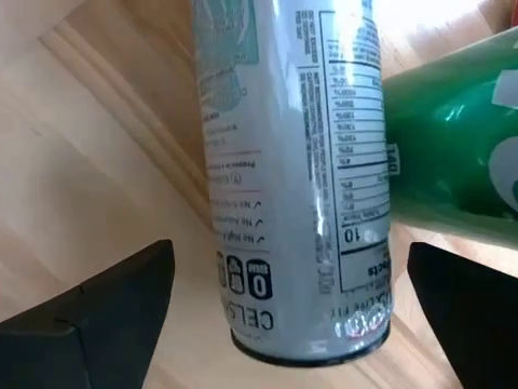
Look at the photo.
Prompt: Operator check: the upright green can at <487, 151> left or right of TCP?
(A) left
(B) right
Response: B

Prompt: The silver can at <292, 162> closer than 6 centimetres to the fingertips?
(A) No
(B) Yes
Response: B

